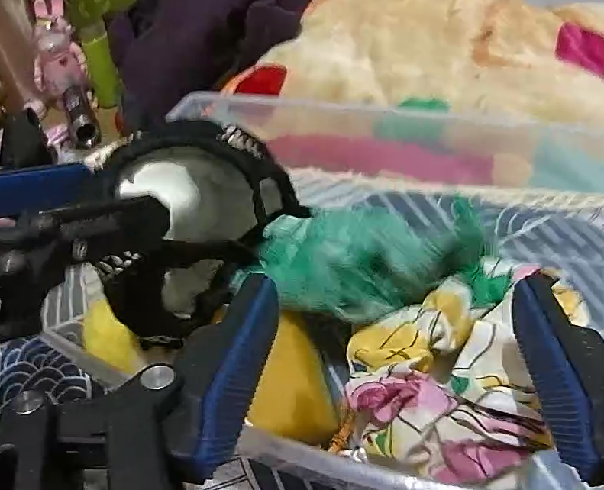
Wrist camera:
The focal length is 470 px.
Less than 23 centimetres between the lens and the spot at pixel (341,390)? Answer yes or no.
Yes
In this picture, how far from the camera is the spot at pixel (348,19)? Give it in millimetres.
Roughly 670 millimetres from the viewpoint.
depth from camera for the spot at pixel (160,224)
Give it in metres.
Roughly 0.184 metres from the viewpoint.
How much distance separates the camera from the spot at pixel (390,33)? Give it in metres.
The camera is 0.625 metres from the spot at pixel (390,33).
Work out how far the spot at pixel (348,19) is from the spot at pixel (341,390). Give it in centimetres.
Approximately 63.5 centimetres.
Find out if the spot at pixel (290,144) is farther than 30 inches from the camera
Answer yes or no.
No
